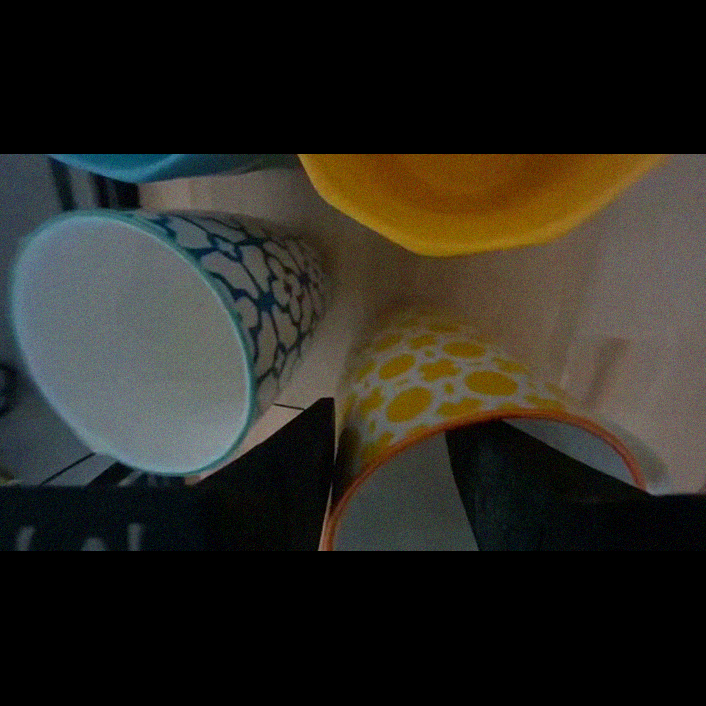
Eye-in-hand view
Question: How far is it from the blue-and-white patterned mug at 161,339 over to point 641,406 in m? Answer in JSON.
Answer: {"answer_m": 0.256}

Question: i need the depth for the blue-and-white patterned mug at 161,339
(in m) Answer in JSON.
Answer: {"answer_m": 0.106}

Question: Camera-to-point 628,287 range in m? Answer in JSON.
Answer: {"answer_m": 0.200}

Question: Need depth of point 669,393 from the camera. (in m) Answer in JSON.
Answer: {"answer_m": 0.214}

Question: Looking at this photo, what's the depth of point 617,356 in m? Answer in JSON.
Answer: {"answer_m": 0.214}

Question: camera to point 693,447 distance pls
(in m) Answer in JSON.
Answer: {"answer_m": 0.221}

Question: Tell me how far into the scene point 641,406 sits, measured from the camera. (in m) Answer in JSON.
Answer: {"answer_m": 0.221}

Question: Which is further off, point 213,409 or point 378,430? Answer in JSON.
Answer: {"answer": "point 213,409"}

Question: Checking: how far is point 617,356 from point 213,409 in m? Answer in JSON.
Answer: {"answer_m": 0.221}

